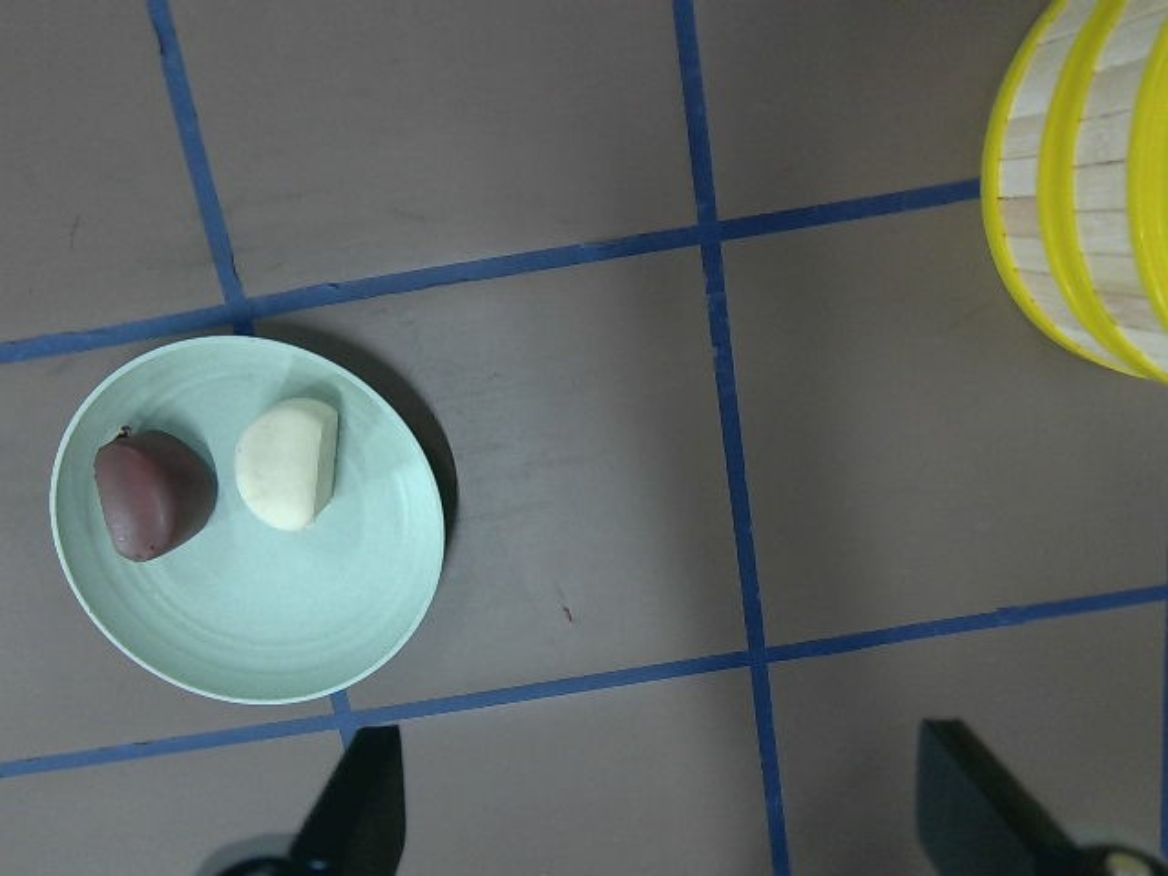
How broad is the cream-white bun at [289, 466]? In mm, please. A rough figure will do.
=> 46
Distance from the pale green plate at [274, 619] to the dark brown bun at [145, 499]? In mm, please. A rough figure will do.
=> 99
